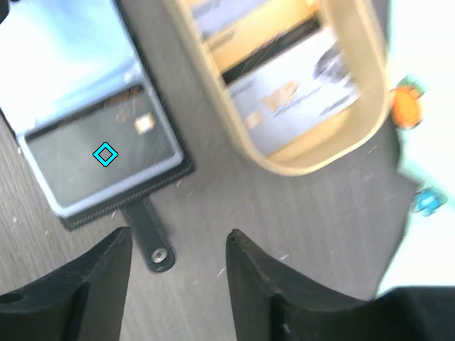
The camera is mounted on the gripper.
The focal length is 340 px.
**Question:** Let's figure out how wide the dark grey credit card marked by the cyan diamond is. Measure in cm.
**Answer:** Approximately 5.3 centimeters.

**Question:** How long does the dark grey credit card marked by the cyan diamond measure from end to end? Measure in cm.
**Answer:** It measures roughly 8.7 centimeters.

